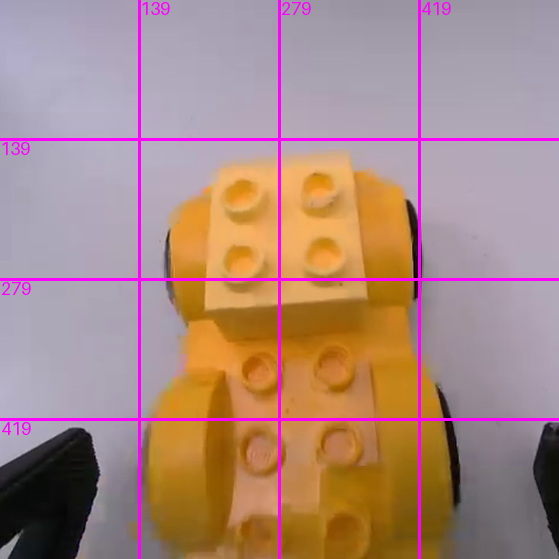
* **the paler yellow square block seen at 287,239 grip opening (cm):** 3.1
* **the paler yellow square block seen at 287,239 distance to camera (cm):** 9.4
